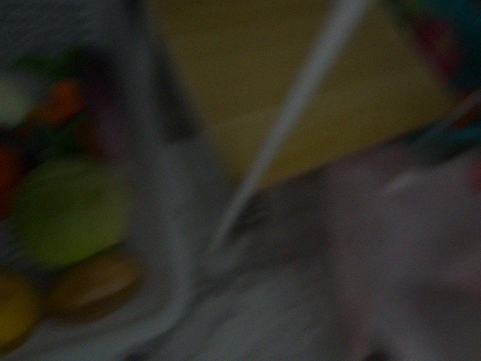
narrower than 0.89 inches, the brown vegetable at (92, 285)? Nope
